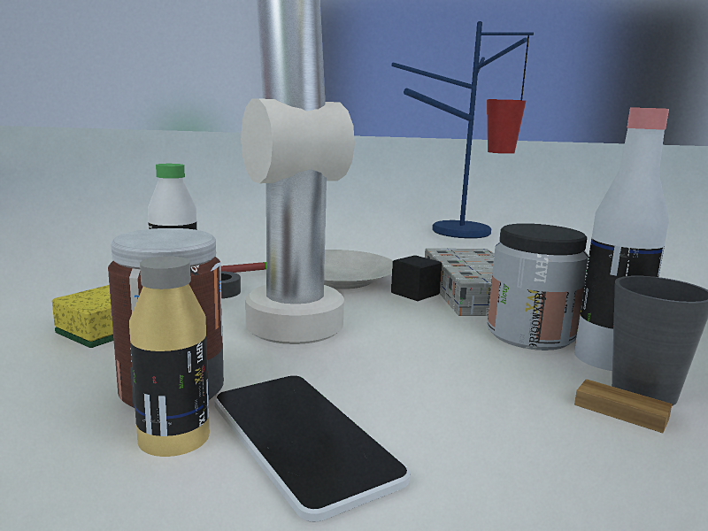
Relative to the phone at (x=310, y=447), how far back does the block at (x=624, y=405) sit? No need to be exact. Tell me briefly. The block at (x=624, y=405) is 61 millimeters farther back.
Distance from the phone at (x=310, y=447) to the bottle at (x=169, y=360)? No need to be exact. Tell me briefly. Around 106 millimeters.
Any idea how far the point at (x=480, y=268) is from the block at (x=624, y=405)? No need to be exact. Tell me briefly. It comes to 289 millimeters.
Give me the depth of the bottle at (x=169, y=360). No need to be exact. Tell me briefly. The depth is 352 millimeters.
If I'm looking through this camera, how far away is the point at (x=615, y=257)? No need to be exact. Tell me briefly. Looks like 497 millimeters.
